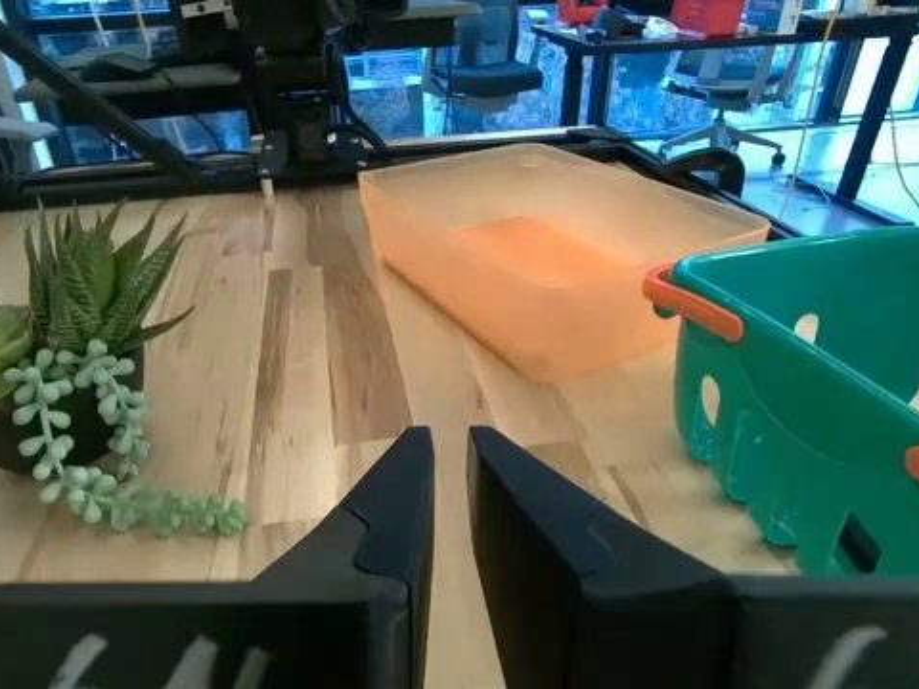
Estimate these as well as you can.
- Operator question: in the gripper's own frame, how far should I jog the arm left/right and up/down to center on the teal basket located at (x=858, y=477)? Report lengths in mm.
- Move the gripper 133mm right and 50mm down.
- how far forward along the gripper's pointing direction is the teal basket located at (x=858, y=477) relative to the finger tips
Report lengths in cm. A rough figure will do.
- Approximately 7cm.
